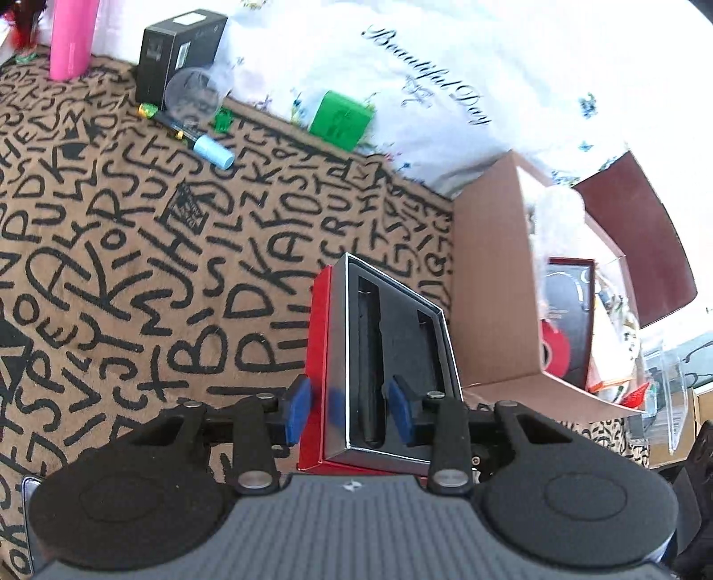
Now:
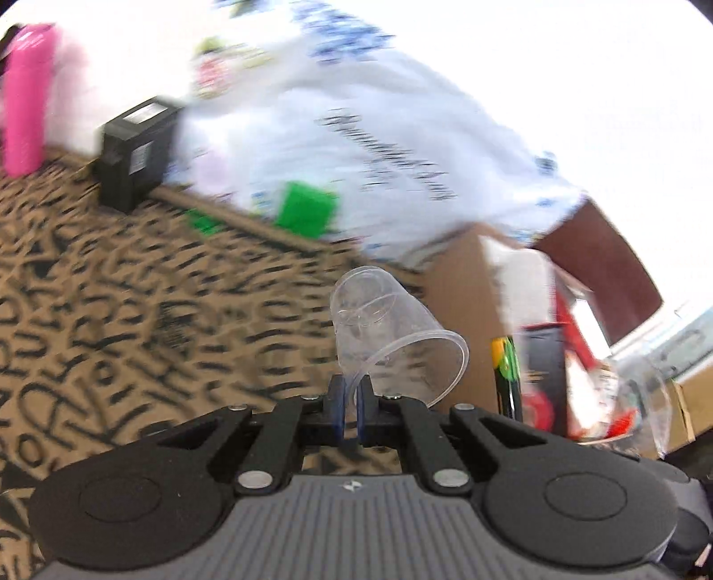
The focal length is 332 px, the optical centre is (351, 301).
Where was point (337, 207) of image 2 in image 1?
[373, 121]
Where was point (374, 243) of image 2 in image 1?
[407, 162]
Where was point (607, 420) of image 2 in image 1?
[626, 382]
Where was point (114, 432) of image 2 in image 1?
[113, 295]
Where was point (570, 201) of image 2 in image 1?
[609, 151]
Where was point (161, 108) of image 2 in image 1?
[205, 16]
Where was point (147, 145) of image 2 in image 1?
[187, 44]
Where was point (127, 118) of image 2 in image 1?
[169, 22]
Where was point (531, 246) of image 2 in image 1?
[567, 186]
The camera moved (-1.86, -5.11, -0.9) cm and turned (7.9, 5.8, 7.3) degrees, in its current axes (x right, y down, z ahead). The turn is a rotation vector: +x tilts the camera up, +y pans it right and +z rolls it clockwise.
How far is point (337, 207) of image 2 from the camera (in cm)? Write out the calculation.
Match in image 1: (373, 121)
Lens distortion: too large to triangulate
Depth ≈ 38.8 cm
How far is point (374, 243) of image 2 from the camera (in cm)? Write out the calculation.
Match in image 1: (407, 162)
Lens distortion: too large to triangulate
Depth ≈ 42.9 cm
